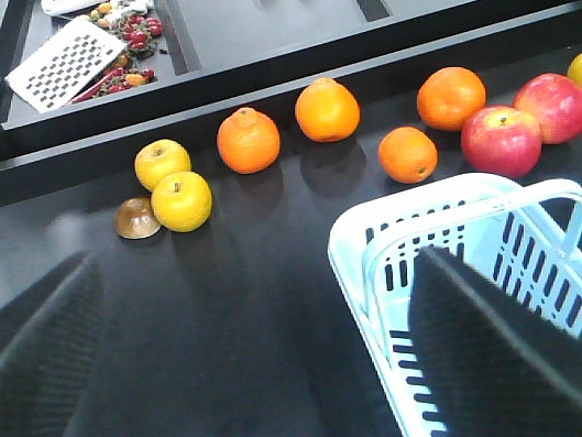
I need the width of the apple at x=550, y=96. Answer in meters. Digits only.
0.089
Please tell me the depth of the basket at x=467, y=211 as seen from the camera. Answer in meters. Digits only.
0.386
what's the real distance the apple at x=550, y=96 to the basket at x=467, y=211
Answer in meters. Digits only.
0.389
